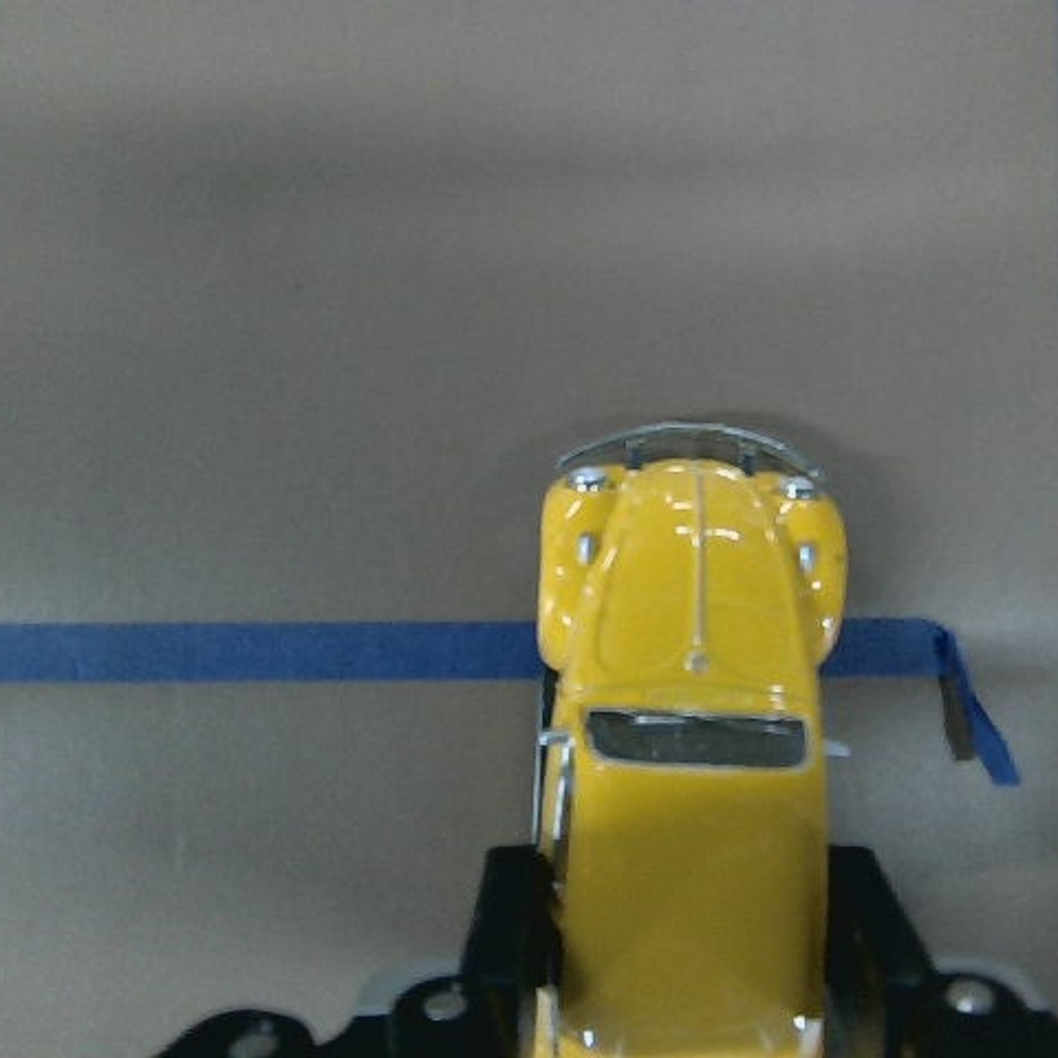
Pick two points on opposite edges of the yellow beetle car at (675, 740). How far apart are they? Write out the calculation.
Actual size ≈ 4.0 cm
Edges: (541, 739), (823, 742)
Size in pixels = √((823 - 541)² + (742 - 739)²) = 282 px
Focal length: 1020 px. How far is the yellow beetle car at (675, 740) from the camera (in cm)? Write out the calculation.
Distance from the camera = focal length × actual size / size in pixels = 1020 × 4.0 / 282 = 14.5 cm
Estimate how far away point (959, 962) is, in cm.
18.2
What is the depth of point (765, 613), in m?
0.148
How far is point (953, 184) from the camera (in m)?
0.184
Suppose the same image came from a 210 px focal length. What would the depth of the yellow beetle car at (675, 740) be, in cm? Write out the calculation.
Distance from the camera = focal length × actual size / size in pixels = 210 × 4.0 / 282 = 3.0 cm
